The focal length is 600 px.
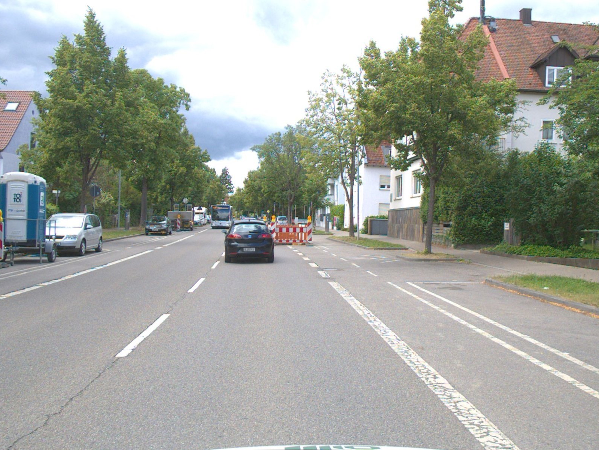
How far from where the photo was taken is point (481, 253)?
2596cm

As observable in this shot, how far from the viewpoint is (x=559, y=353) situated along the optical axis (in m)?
7.15

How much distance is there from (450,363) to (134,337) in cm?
400

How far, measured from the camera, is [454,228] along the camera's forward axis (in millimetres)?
30876

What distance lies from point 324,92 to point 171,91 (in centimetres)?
2113

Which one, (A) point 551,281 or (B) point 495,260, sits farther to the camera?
(B) point 495,260

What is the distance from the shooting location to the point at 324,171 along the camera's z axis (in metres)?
42.1

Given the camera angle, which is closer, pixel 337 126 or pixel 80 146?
pixel 80 146

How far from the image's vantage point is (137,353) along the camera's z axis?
6930mm

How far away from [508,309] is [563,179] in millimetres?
9139

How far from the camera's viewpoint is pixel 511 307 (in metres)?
10.9

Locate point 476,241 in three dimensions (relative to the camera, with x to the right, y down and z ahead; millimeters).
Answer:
(8991, 814, 30787)

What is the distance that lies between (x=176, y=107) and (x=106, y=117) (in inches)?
1015

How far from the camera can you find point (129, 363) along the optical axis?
6378 millimetres

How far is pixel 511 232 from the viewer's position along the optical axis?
2654 centimetres

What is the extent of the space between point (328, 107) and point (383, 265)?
23522 millimetres

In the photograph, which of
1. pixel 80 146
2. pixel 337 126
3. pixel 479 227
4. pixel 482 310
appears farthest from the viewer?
pixel 337 126

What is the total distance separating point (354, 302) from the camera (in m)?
11.4

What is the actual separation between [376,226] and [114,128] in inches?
1073

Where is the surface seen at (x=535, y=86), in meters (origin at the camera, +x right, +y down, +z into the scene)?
(14.31, -7.98, 36.60)

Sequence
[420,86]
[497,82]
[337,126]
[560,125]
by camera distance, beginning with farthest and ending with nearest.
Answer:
1. [337,126]
2. [497,82]
3. [420,86]
4. [560,125]

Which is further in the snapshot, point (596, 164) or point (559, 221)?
point (559, 221)

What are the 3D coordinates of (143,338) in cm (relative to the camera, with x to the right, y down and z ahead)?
(-201, 139, 779)
